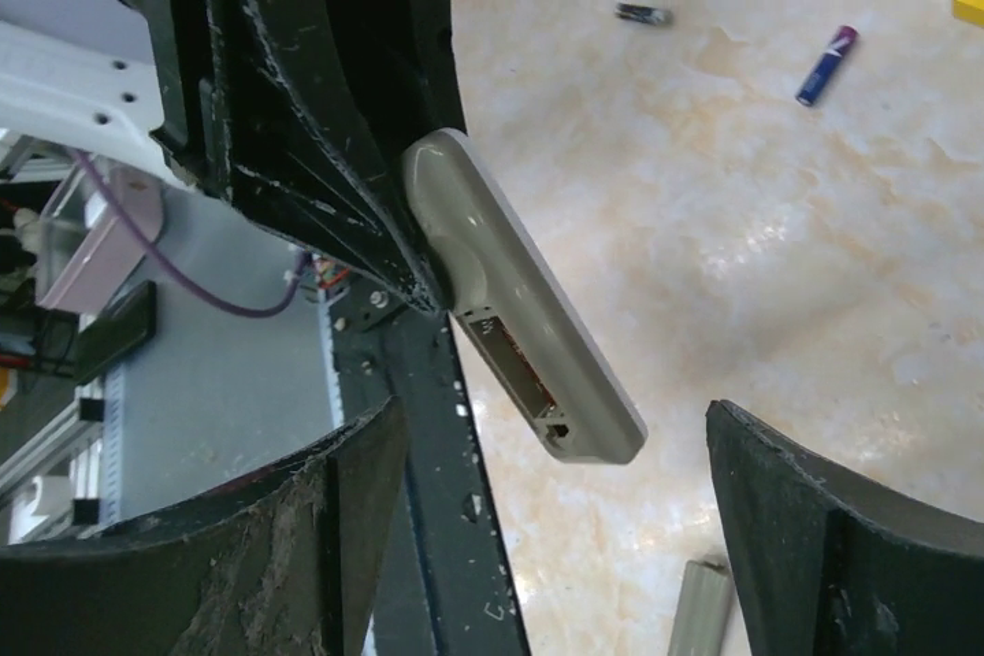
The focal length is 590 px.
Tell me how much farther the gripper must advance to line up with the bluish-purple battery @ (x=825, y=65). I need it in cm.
23.1 cm

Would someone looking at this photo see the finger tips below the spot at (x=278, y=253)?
yes

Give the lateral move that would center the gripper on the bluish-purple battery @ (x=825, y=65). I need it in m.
right by 0.141 m

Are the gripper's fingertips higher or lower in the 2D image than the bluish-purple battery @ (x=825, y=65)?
lower

